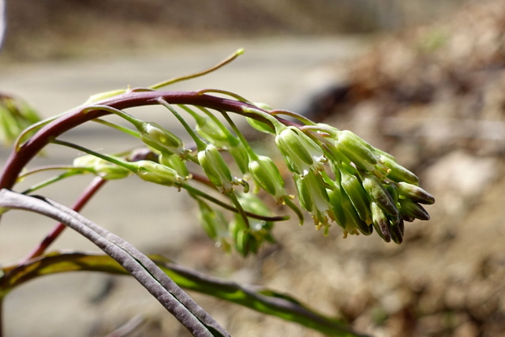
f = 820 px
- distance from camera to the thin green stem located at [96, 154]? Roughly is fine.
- 10 cm.
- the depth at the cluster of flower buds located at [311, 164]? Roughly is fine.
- 10 cm.
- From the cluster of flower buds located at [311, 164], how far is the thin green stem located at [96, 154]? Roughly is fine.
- 3 cm.
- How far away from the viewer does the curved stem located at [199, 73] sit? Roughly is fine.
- 11 cm.
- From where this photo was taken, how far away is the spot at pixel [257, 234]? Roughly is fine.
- 13 cm.
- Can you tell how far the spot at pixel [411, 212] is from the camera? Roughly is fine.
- 10 cm.
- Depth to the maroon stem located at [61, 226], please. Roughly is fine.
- 12 cm.
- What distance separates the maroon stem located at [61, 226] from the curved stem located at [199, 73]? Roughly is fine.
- 3 cm.
